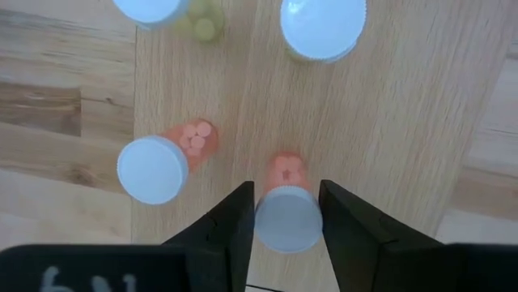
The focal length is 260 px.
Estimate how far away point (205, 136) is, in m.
0.150
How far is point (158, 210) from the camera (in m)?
0.175
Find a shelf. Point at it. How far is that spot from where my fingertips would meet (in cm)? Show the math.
Where the fingertips would meet: at (286, 192), depth ≈ 10.9 cm
Shelf: at (405, 122), depth ≈ 14.5 cm
Forward = object depth − fingertip depth = 14.5 − 10.9 = 3.6 cm
Right of the fingertips ≈ 7.0 cm
Down from the fingertips ≈ -3.3 cm
Total distance = √(forward² + right² + down²) = √(3.6² + 7.0² + (-3.3)²) = 8.5 cm
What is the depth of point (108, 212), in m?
0.235
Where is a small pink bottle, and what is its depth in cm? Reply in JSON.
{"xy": [285, 212], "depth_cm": 9.8}
